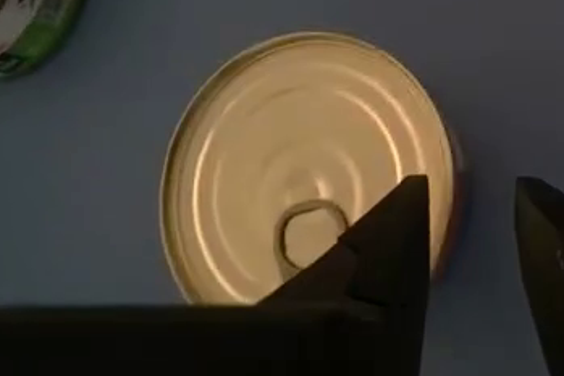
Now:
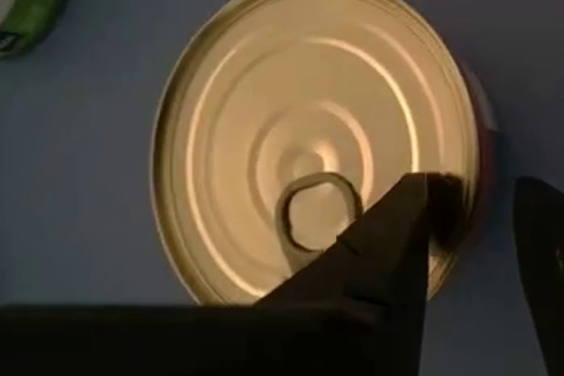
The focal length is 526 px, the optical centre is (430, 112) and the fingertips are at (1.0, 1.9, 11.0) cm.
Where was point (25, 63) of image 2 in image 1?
[26, 84]
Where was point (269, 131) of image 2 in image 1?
[276, 163]
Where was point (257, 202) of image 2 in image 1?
[263, 222]
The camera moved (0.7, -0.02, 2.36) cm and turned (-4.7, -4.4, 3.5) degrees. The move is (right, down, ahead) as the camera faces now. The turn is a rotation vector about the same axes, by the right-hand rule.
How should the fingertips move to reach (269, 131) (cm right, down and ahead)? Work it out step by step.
In image 1: (276, 163)
Lens distortion: small
Without the rotation = (276, 163) rotated by (4.7, 4.4, -3.5) degrees = (322, 127)
Disparity in x = 322 − 269 = 53 px
Pixels from centre = 322 − 430 = -108 px
Depth = (focal length × move right − pixels from centre × move ahead) / disparity = (526 × 0.7 − (-108) × 2.36) / 53 = (368.2 − (-254.88)) / 53 = 623.08 / 53 = 11.8 cm
Right of the camera = (x − centre x) × depth / focal length = (269 − 430) × 11.8 / 526 = -3.6 cm
Down from the camera = (y − centre y) × depth / focal length = (131 − 112) × 11.8 / 526 = 0.4 cm
From the fingertips = (right, down, depth) − fingertips = (-3.6, 0.4, 11.8) − (1.0, 1.9, 11.0) = (-4.6, -1.5, 0.8) cm
Is that point where the fingertips would close? maybe
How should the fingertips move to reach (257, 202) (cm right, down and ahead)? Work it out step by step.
In image 1: (263, 222)
Lens distortion: small
Without the rotation = (263, 222) rotated by (4.7, 4.4, -3.5) degrees = (314, 184)
Disparity in x = 314 − 257 = 57 px
Pixels from centre = 314 − 430 = -116 px
Depth = (focal length × move right − pixels from centre × move ahead) / disparity = (526 × 0.7 − (-116) × 2.36) / 57 = (368.2 − (-273.76)) / 57 = 641.96 / 57 = 11.3 cm
Right of the camera = (x − centre x) × depth / focal length = (257 − 430) × 11.3 / 526 = -3.7 cm
Down from the camera = (y − centre y) × depth / focal length = (202 − 112) × 11.3 / 526 = 1.9 cm
From the fingertips = (right, down, depth) − fingertips = (-3.7, 1.9, 11.3) − (1.0, 1.9, 11.0) = (-4.7, 0.0, 0.3) cm
Is that point where the fingertips would close? maybe
